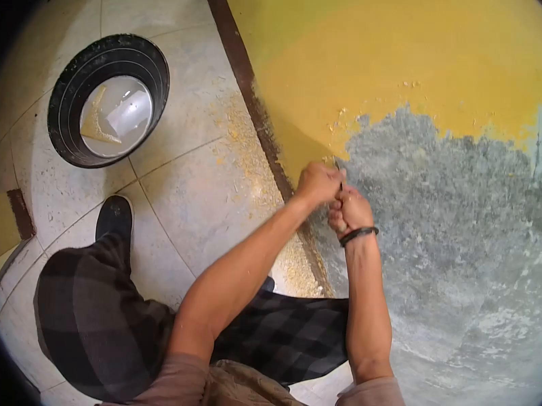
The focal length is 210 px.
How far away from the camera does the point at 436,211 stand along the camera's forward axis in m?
0.279

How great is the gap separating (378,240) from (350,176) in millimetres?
166

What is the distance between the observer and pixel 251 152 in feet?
2.043

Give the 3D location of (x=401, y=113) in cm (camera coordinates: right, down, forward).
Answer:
(20.0, -14.2, 25.7)

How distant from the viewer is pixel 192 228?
0.552 metres

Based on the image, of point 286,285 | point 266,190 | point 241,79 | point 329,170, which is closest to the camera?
point 329,170

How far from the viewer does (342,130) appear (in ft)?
1.221

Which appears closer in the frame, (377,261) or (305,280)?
(377,261)

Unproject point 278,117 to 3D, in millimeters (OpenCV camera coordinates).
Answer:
(16, -222, 507)

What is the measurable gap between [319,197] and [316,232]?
1.076ft

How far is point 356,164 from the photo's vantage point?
38.7 centimetres

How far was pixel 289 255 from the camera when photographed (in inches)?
29.25

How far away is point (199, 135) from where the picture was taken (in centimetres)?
53.2

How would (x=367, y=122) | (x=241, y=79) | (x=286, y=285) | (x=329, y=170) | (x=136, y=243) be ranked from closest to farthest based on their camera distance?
(x=367, y=122)
(x=329, y=170)
(x=136, y=243)
(x=241, y=79)
(x=286, y=285)

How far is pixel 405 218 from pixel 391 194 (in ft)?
0.189

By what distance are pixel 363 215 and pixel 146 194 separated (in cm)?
50.2

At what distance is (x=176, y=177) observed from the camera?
1.696 feet

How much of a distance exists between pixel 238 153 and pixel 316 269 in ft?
1.697

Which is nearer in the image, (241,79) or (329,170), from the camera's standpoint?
(329,170)

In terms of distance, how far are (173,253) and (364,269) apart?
1.583 feet

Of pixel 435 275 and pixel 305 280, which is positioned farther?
pixel 305 280

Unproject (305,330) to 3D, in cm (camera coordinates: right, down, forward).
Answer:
(6.2, 25.3, 35.5)

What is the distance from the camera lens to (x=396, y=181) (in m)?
0.327
